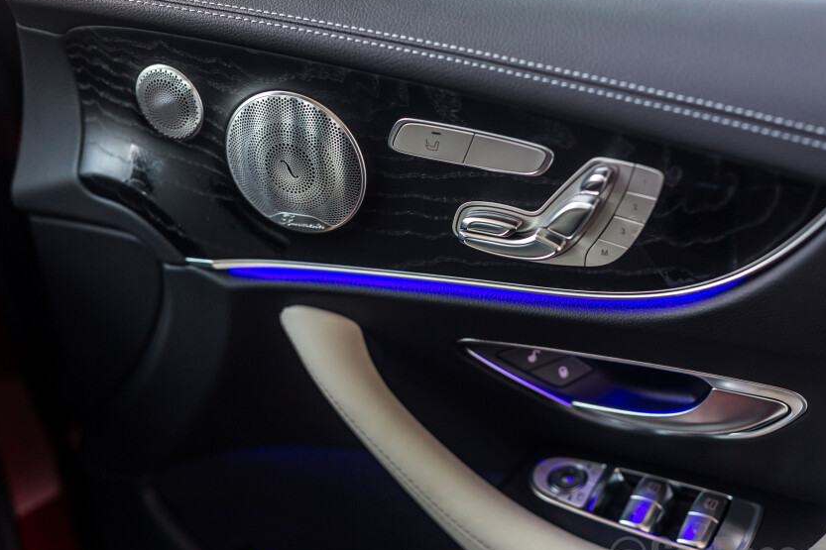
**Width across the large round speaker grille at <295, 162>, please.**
11.1 cm

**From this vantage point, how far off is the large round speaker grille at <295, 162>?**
90.1 cm

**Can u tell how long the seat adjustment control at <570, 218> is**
13.4 cm

